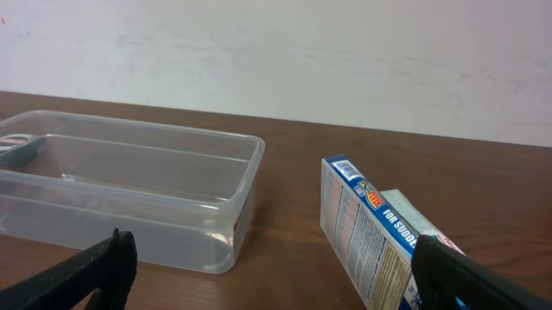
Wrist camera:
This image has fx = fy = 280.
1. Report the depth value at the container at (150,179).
Its depth is about 0.375 m.
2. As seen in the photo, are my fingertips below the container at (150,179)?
Yes.
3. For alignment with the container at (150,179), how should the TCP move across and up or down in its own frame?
You'd move 0.167 m to the left and 0.116 m down.
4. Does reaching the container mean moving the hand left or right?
Left, that's it.
